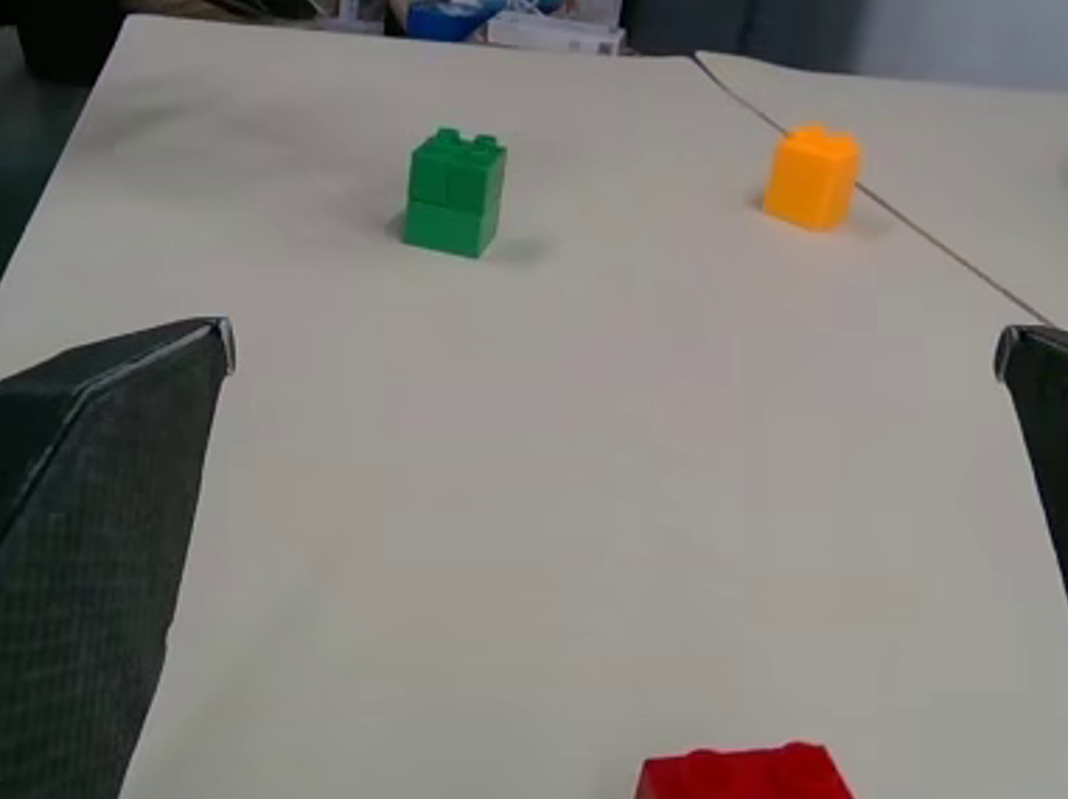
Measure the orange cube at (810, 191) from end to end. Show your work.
Real span: about 4.5 cm
Endpoints: (801, 226), (827, 131)
Apparent span = sqrt((827 - 801)^2 + (226 - 131)^2) = 98 px
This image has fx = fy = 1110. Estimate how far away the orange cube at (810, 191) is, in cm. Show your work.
Depth = focal length * real span / apparent span = 1110 * 4.5 / 98 = 51.0 cm
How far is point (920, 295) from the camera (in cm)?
45.0
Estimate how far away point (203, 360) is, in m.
0.095
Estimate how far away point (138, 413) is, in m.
0.080
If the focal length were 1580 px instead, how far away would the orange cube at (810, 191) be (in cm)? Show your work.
Depth = focal length * real span / apparent span = 1580 * 4.5 / 98 = 72.6 cm
